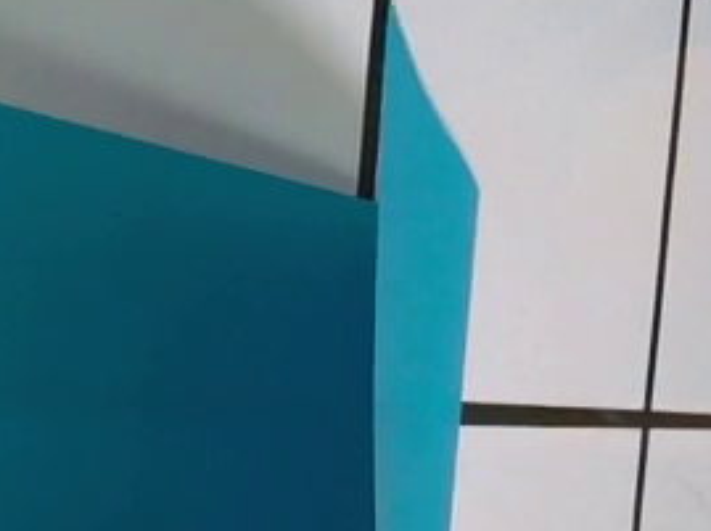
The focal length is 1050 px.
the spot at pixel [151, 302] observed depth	0.126 m.
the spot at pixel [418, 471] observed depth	0.167 m.
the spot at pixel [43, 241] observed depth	0.116 m.
